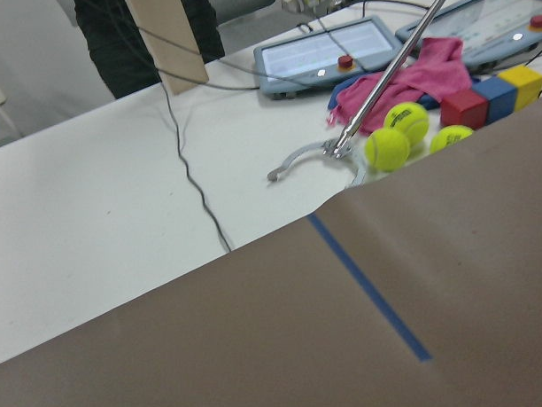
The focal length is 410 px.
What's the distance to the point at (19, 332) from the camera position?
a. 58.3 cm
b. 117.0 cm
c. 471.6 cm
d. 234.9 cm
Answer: a. 58.3 cm
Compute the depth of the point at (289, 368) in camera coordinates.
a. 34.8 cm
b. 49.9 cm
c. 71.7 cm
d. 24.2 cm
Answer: a. 34.8 cm
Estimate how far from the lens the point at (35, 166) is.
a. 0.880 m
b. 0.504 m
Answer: a. 0.880 m
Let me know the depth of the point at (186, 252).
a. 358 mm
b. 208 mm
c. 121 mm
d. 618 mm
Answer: d. 618 mm
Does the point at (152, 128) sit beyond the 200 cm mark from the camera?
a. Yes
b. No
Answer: b. No
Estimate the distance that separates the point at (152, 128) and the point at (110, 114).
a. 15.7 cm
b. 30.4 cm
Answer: a. 15.7 cm
